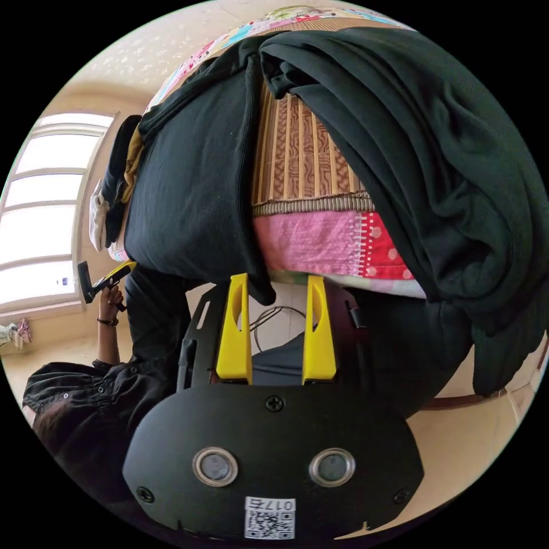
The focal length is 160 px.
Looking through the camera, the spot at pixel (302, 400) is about 45 mm away.
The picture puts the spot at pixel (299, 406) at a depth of 43 mm.
